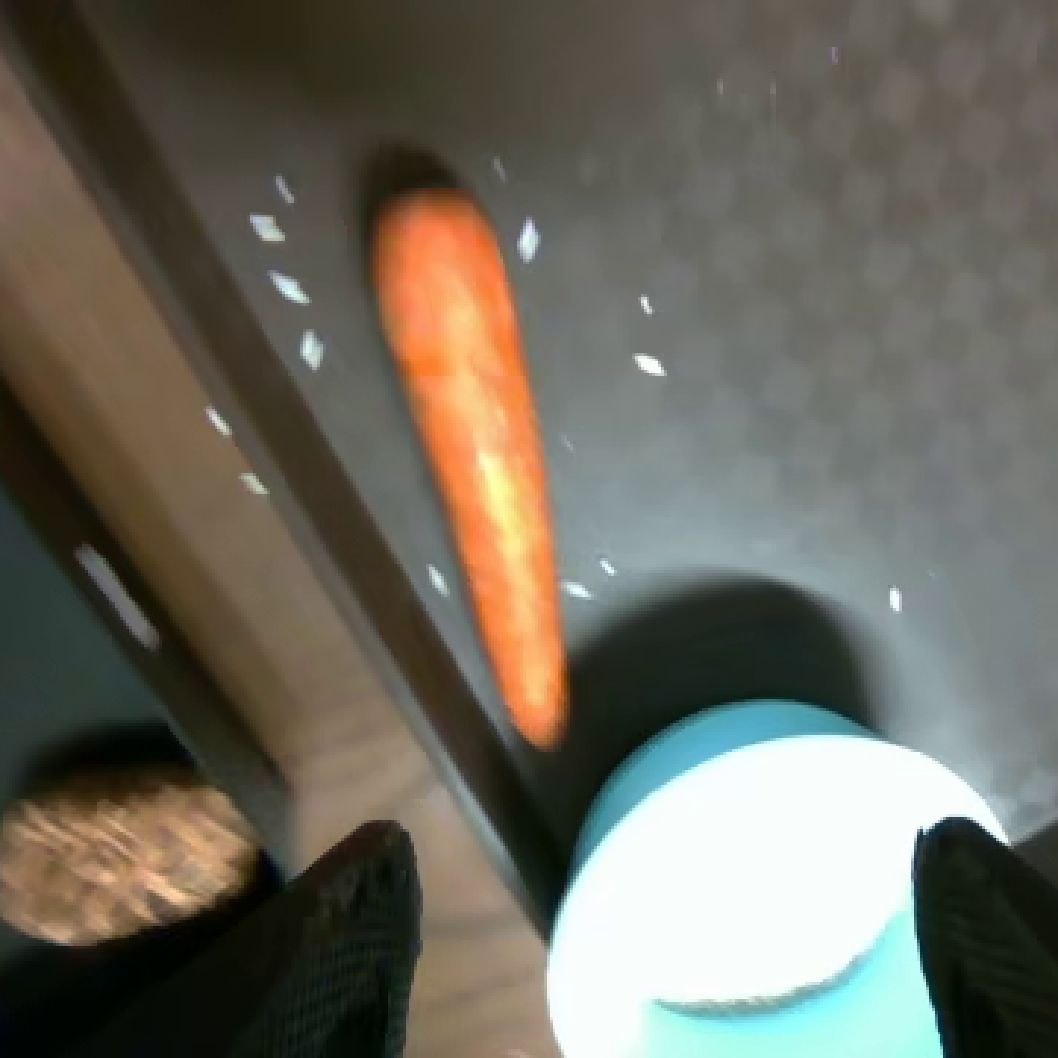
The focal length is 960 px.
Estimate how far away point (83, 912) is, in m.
0.225
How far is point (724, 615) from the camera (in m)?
0.260
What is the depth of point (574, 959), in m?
0.231
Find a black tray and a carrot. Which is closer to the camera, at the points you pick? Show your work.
Black tray: pixel (997, 401), depth ~ 26.0 cm
Carrot: pixel (448, 318), depth ~ 20.5 cm
Compare the depths: 20.5 < 26.0
Closer to the camera: carrot
